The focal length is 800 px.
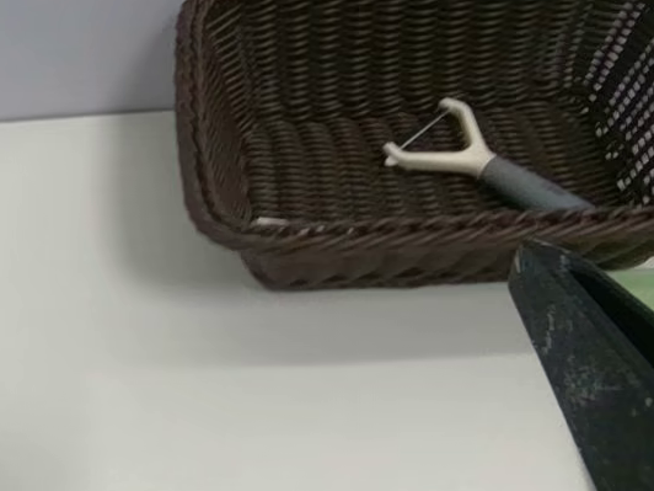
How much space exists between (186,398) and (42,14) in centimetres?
26.1

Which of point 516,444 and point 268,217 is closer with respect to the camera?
point 516,444

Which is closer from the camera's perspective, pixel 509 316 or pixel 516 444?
pixel 516 444

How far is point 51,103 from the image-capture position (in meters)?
0.550

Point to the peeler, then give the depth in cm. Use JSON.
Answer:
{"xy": [476, 158], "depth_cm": 51.6}

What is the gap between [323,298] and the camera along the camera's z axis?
18.98 inches

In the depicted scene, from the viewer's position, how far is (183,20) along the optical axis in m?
0.463

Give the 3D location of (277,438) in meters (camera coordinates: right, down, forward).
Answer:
(-0.028, 0.104, 0.426)

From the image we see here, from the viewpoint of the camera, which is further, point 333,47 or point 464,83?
point 464,83

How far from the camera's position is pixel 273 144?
535 mm

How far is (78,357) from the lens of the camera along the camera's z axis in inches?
17.55

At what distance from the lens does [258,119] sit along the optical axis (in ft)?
1.786

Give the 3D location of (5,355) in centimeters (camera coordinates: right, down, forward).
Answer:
(-19.0, 6.5, 44.3)

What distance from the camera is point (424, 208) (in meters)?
0.509

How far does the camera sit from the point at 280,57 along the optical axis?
518 mm

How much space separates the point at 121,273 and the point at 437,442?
209 mm

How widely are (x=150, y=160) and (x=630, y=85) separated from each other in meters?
0.304

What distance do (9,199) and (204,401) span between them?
204 mm
